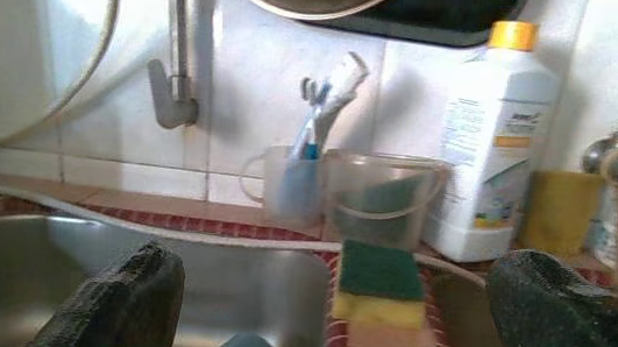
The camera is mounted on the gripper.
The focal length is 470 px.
The estimate for the length of the white bottle @ (505, 91) is 0.22 metres.
The white bottle @ (505, 91) is roughly 0.09 metres across.
The white bottle @ (505, 91) appears at a camera distance of 0.41 metres.
